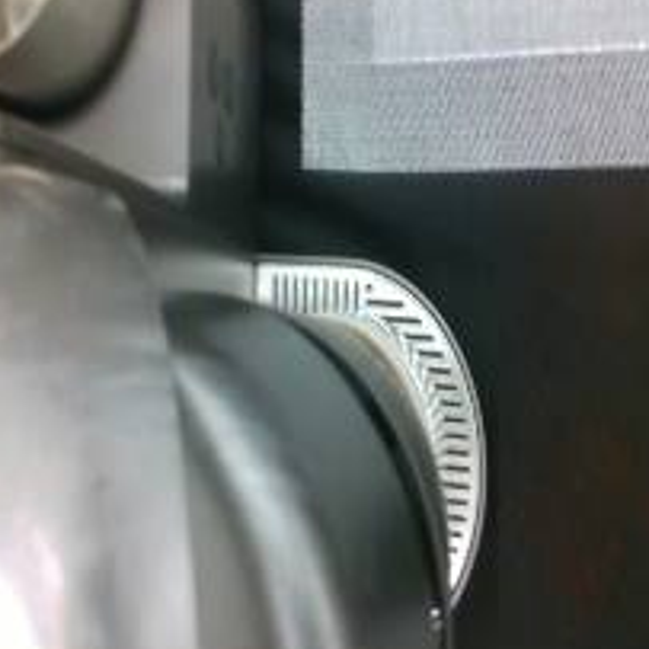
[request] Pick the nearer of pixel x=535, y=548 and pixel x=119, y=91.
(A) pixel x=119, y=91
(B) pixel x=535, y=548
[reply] (A)
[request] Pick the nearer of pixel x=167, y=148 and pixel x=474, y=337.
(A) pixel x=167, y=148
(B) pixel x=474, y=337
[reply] (A)
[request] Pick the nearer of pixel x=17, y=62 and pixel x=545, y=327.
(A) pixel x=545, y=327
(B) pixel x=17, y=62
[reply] (B)
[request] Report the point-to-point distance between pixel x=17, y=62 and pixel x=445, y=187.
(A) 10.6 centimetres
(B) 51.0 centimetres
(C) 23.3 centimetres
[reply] (C)
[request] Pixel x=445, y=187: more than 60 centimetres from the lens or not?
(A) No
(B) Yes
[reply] (A)
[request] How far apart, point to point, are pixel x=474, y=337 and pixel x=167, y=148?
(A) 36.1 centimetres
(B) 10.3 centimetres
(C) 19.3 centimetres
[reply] (C)
